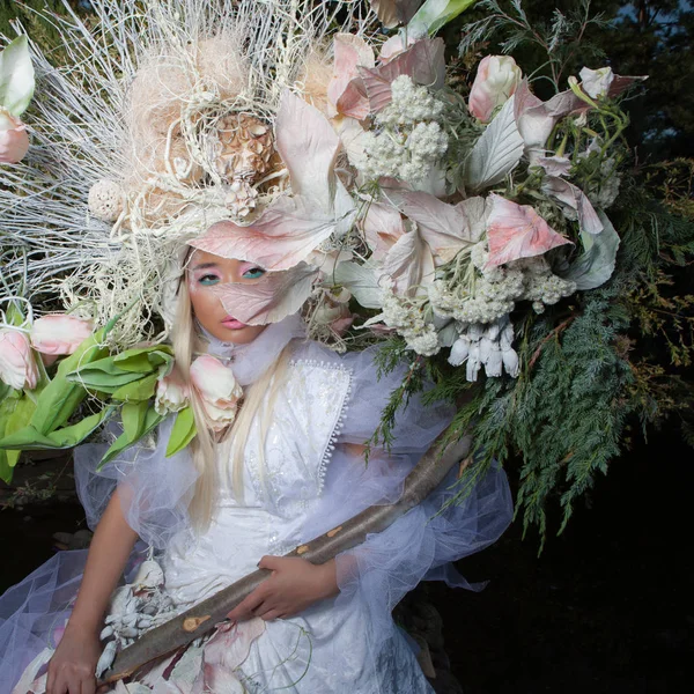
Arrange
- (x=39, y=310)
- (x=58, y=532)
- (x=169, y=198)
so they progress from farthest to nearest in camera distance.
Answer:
1. (x=58, y=532)
2. (x=39, y=310)
3. (x=169, y=198)

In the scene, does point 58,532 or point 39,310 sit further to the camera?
point 58,532

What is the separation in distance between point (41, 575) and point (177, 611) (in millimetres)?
284

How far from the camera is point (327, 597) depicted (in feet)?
3.77

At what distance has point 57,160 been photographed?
1196 millimetres

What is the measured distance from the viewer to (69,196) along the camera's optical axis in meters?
1.23

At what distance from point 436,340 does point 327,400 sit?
1.22 feet

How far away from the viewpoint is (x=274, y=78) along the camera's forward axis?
1.22 meters

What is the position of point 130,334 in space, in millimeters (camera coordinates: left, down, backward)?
(330, -18, -1173)

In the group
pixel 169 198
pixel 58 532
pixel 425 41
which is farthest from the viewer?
pixel 58 532

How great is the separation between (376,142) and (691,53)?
1769 millimetres

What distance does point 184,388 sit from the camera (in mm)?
1177

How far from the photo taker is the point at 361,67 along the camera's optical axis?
0.81 m

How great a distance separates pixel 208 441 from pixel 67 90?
58cm

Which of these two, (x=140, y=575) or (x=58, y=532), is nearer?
(x=140, y=575)

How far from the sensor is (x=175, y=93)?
112cm

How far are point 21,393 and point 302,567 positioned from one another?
0.51 m

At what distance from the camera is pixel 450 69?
117cm

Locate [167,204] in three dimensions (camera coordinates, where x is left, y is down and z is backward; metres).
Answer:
(0.27, -0.21, -1.14)

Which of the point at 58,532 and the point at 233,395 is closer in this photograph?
the point at 233,395

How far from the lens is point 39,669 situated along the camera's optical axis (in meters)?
1.20

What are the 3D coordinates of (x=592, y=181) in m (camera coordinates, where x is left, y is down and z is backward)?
(-0.26, -0.18, -0.83)

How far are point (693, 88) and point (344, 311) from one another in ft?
4.80
